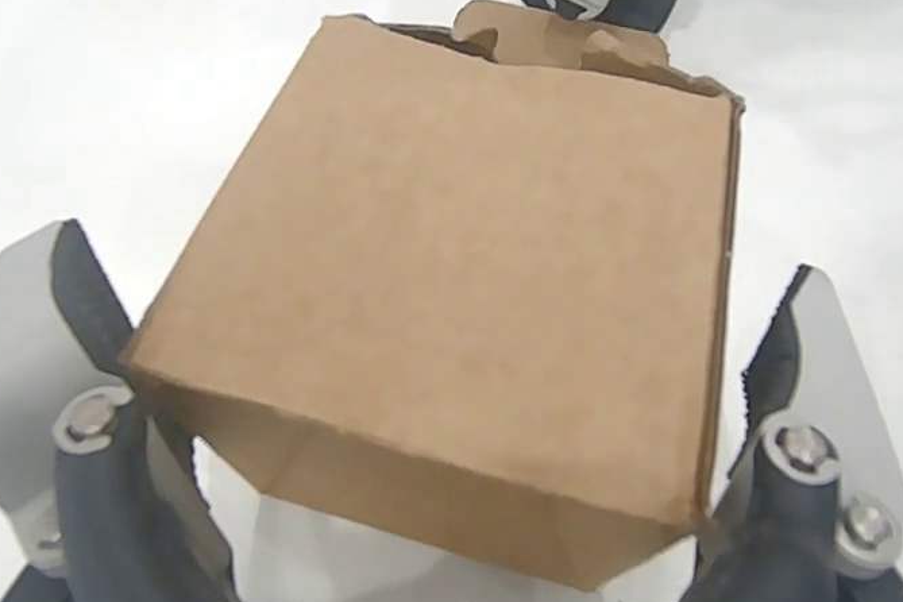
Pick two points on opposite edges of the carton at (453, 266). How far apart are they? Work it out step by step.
Actual span ≈ 8.3 cm
Endpoints: (214, 196), (722, 346)
Span in pixels = sqrt((722 - 214)^2 + (346 - 196)^2) = 530 px
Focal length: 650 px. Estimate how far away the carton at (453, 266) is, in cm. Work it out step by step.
Distance = focal length * actual span / span in pixels = 650 * 8.3 / 530 = 10.2 cm
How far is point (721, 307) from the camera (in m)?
0.097
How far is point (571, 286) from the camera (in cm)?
9.7
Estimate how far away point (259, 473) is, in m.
0.125
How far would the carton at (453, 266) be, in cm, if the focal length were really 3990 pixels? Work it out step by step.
Distance = focal length * actual span / span in pixels = 3990 * 8.3 / 530 = 62.5 cm
